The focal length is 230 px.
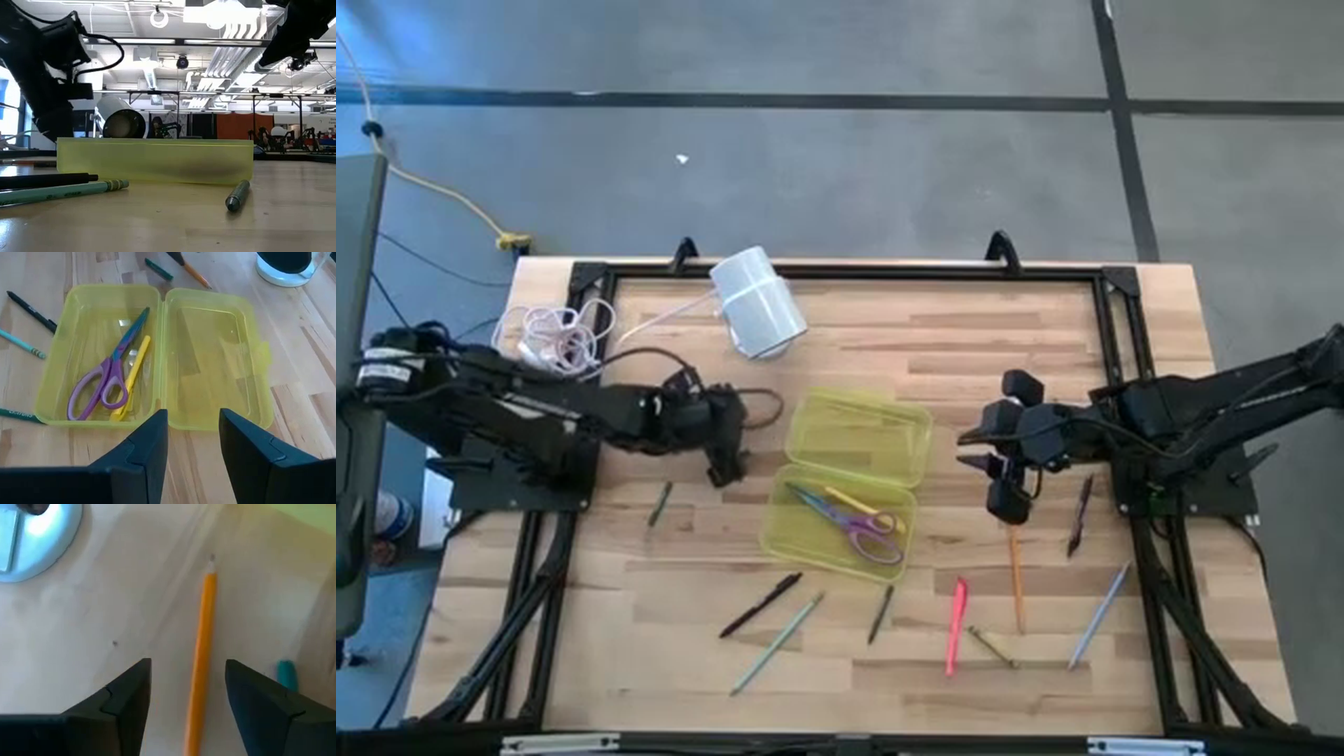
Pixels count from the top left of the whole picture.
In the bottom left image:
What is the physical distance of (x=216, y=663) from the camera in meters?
0.125

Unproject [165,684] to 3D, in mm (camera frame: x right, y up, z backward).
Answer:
(-1, -31, -129)

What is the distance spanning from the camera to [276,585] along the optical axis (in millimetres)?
126

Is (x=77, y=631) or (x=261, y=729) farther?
(x=77, y=631)

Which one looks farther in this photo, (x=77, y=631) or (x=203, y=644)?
(x=77, y=631)

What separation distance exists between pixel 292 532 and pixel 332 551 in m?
0.024

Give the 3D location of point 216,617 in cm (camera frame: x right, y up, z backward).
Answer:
(2.8, 0.7, -13.0)

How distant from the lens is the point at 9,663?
15.6 cm

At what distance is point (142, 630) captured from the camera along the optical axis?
0.139 metres

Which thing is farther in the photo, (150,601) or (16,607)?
(16,607)

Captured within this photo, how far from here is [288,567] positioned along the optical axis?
126mm

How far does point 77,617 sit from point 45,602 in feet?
0.094

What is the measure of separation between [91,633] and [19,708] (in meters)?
0.068

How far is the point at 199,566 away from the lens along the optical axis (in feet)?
0.456

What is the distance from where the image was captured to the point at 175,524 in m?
0.149

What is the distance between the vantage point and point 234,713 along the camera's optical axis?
9.5 centimetres

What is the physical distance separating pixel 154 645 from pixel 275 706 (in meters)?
0.082

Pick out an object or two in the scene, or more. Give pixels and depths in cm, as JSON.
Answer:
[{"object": "orange pencil", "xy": [202, 630], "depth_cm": 12.8}]
